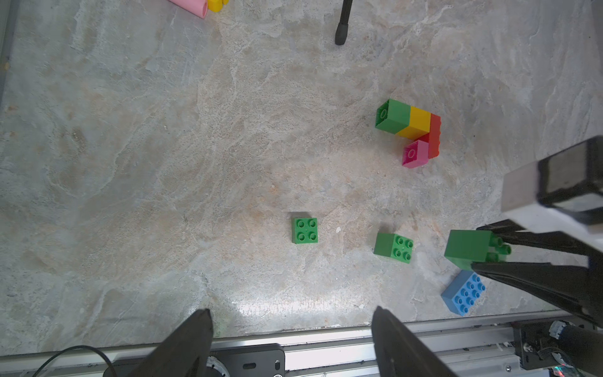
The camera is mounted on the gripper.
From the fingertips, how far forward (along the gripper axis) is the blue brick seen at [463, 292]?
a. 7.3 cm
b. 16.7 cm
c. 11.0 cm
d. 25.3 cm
b. 16.7 cm
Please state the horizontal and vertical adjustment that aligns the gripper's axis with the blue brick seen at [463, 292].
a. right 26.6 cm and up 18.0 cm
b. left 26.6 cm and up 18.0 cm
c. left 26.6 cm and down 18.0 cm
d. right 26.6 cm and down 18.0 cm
d. right 26.6 cm and down 18.0 cm
